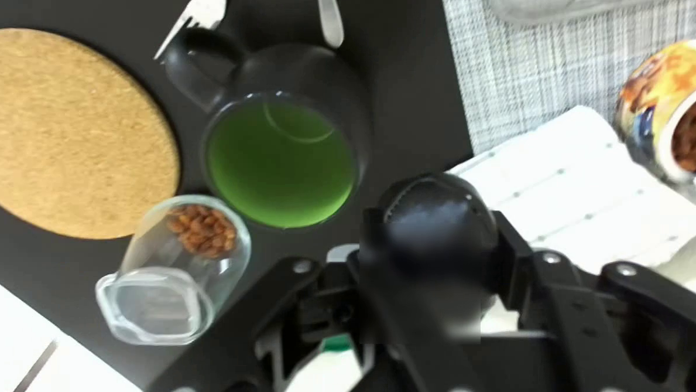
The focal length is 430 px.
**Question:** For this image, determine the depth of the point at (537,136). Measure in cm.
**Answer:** Somewhere near 32.7 centimeters.

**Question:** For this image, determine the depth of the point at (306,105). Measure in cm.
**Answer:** Somewhere near 21.9 centimeters.

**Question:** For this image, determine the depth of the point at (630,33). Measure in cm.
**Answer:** Somewhere near 29.3 centimeters.

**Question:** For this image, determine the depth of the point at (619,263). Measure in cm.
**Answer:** Somewhere near 12.3 centimeters.

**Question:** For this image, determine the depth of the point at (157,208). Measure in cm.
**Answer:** Somewhere near 36.0 centimeters.

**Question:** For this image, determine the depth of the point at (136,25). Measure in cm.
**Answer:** Somewhere near 30.3 centimeters.

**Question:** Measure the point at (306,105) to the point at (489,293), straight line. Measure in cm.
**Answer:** Straight line: 12.9 centimeters.

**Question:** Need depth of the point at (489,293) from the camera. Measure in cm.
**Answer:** It's 14.4 centimeters away.

